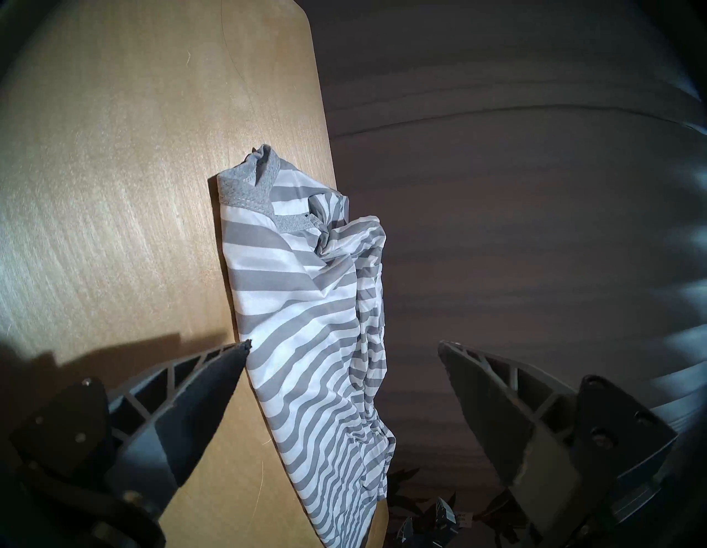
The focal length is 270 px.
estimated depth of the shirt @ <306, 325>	0.28 meters
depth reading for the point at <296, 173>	0.25 meters
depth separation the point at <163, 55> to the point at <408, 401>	1.04 meters
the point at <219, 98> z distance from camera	0.17 meters
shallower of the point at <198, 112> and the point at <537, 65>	the point at <198, 112>
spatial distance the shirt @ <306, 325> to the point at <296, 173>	0.15 meters
